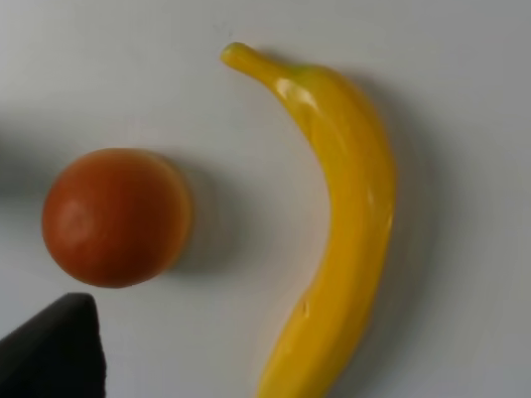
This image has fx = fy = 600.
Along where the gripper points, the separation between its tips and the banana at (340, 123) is 15.0 centimeters.
